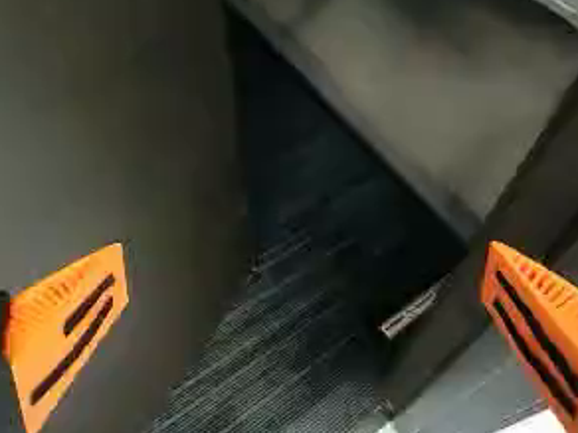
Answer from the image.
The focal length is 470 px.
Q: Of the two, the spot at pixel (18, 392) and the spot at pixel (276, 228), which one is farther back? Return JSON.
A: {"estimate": "spot at pixel (276, 228)"}
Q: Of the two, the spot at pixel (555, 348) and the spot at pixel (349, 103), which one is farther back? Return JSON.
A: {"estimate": "spot at pixel (349, 103)"}
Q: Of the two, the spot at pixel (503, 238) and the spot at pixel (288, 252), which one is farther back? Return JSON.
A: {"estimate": "spot at pixel (288, 252)"}
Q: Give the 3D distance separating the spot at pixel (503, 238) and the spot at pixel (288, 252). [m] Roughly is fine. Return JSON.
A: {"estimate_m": 0.71}
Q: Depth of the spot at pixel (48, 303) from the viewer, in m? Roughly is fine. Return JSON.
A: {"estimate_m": 0.14}
